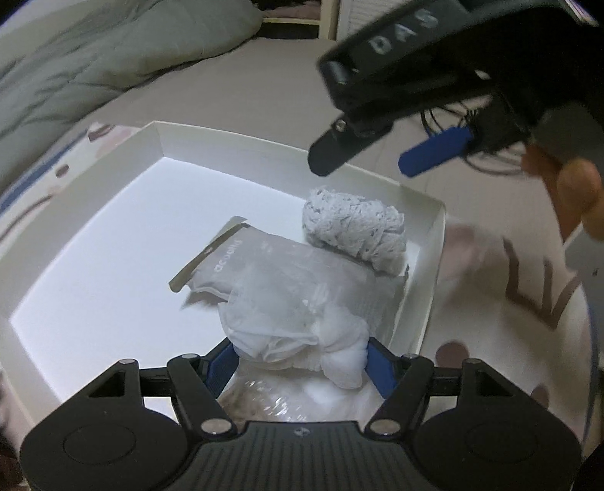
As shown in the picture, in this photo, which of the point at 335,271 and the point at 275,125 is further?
the point at 275,125

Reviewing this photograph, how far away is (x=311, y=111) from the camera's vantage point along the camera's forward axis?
1.398 ft

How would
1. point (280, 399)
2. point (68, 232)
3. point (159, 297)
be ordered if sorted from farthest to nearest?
1. point (68, 232)
2. point (159, 297)
3. point (280, 399)

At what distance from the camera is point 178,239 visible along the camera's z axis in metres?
0.219

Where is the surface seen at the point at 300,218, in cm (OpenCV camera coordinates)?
(-0.2, -2.2, 23.8)

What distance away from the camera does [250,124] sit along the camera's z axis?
0.392m

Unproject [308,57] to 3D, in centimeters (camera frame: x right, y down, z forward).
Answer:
(2.0, -54.6, 69.8)

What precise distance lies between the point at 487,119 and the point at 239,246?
17.2cm

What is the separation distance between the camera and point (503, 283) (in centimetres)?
19.5

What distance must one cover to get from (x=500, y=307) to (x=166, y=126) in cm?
36.1

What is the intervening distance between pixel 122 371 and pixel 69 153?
1.417 ft

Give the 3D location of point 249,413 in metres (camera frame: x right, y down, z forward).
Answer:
(-0.027, 0.085, 0.126)

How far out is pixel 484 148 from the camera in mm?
132

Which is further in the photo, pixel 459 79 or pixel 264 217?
pixel 264 217

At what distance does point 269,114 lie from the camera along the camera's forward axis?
0.416 meters

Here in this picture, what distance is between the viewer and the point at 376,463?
0.143 ft

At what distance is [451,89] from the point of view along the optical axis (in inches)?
3.04

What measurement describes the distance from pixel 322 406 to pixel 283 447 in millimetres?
97

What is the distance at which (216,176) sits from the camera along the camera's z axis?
27.6 centimetres

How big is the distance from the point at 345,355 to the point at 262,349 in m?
0.038

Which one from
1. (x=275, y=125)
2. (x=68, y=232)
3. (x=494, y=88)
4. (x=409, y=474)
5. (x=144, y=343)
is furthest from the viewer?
(x=275, y=125)

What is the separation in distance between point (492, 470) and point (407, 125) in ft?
1.587

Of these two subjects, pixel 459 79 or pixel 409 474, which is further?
pixel 459 79
